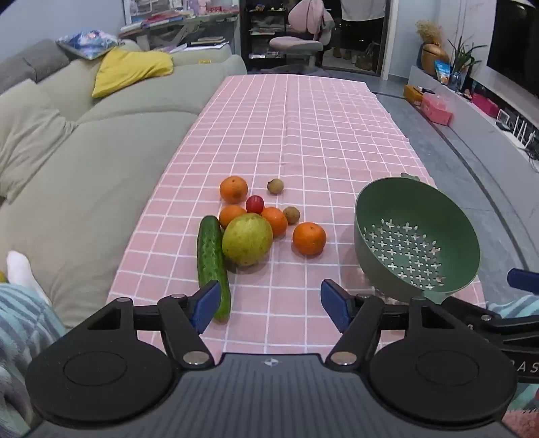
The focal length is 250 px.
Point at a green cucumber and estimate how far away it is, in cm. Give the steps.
Pixel: (210, 259)
Edge pixels: (197, 271), (225, 268)
Size in pixels = √((225 − 197)² + (271 − 268)²) = 28 px
Actual size ≈ 3.5 cm
Distance from the camera = focal length × actual size / size in pixels = 250 × 3.5 / 28 = 31.2 cm
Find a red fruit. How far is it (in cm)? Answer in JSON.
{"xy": [255, 202], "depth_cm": 35.7}
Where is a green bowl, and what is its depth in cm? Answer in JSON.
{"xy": [416, 244], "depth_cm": 35.9}
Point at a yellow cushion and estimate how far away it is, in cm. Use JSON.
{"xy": [122, 69], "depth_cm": 92.8}
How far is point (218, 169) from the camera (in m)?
0.481
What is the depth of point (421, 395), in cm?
4.0
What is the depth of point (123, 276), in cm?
32.2
